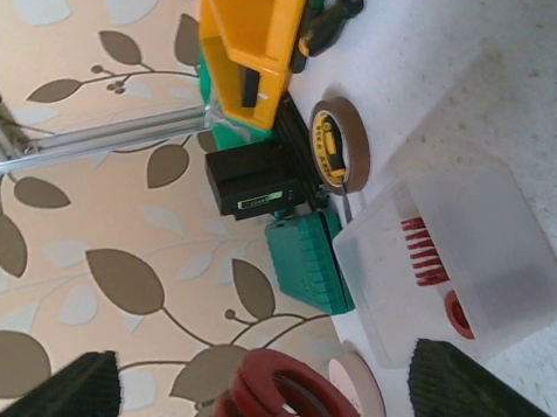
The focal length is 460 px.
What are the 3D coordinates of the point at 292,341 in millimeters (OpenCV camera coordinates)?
(21, 208, 712)

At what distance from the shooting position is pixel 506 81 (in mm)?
263

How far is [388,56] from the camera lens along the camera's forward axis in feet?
1.20

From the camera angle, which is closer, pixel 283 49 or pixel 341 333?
pixel 283 49

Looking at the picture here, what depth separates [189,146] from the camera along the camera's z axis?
0.82 metres

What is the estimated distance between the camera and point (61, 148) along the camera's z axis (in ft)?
2.48

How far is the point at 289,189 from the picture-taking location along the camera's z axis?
60.3 cm

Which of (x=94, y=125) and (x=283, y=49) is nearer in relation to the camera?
(x=283, y=49)

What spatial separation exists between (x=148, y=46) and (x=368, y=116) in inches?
15.06

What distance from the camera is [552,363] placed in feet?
0.92

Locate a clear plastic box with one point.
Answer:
(491,269)

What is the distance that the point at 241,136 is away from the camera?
2.338 ft

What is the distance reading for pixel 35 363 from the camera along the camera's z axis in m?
0.64

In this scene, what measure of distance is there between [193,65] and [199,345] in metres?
0.44

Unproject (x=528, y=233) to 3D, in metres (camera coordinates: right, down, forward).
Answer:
(0.141, 0.014, 0.263)

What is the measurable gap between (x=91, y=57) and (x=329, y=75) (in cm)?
36.4

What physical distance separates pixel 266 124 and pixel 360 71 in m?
0.22
